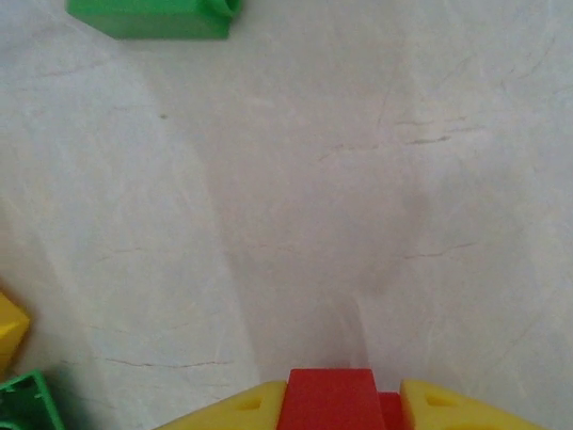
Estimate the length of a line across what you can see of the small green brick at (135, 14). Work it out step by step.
Physical size ≈ 4.4 cm
Endpoints: (69, 14), (238, 14)
Apparent size = 238 − 69 = 169 px
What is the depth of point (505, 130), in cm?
9.4
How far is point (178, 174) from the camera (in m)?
0.12
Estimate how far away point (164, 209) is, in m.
0.12
